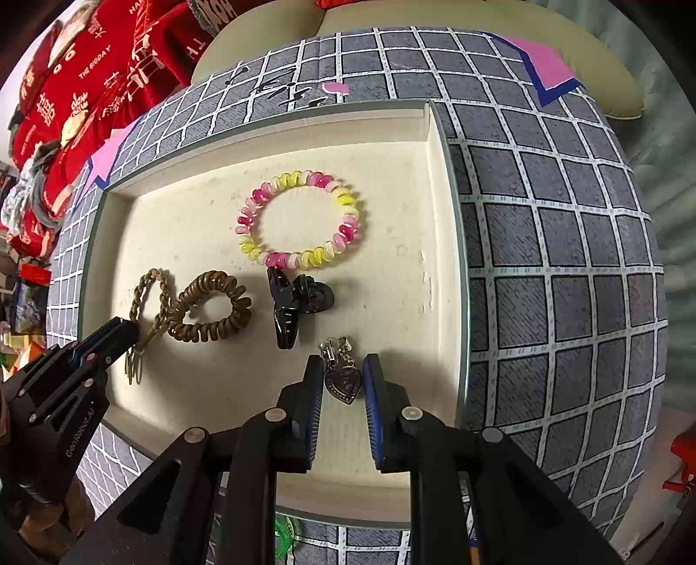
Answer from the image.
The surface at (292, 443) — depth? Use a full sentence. Seen from the camera, the surface at (292, 443) lies at a depth of 2.6 inches.
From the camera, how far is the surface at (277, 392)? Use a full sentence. The depth of the surface at (277, 392) is 5.4 inches.
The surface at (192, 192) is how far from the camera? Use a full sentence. The depth of the surface at (192, 192) is 6.8 inches.
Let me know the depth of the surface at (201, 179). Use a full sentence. The surface at (201, 179) is at a depth of 6.7 inches.
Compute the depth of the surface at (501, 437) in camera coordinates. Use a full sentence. The distance between the camera and the surface at (501, 437) comes out to 2.4 inches.
